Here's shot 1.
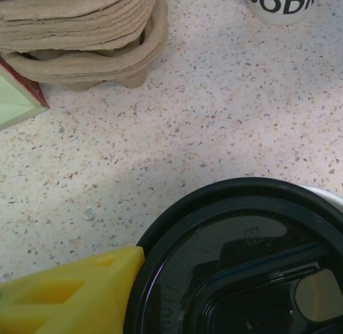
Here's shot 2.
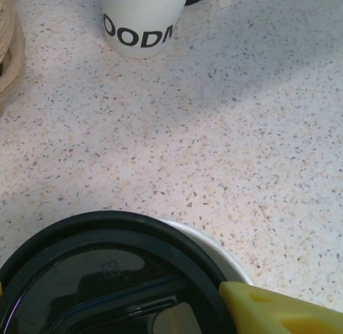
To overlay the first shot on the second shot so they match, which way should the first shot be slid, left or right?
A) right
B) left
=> B)
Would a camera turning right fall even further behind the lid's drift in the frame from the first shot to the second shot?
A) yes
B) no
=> A)
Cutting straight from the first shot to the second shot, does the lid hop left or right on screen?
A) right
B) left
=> B)
